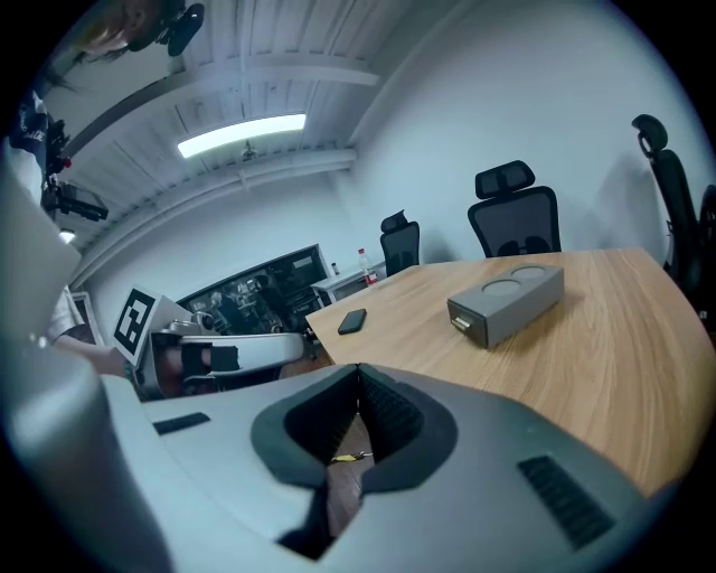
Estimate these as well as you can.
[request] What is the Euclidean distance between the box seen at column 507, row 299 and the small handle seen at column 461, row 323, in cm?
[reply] 9.2 centimeters
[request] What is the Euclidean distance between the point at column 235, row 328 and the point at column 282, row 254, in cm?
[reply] 148.8 centimeters
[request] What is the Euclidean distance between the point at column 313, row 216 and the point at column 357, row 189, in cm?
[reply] 86.5 centimeters
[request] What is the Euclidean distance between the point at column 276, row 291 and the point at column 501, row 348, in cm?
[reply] 200.5 centimeters
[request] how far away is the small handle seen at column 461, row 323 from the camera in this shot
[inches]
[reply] 11.1 inches
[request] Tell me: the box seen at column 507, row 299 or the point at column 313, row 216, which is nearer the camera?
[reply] the box seen at column 507, row 299
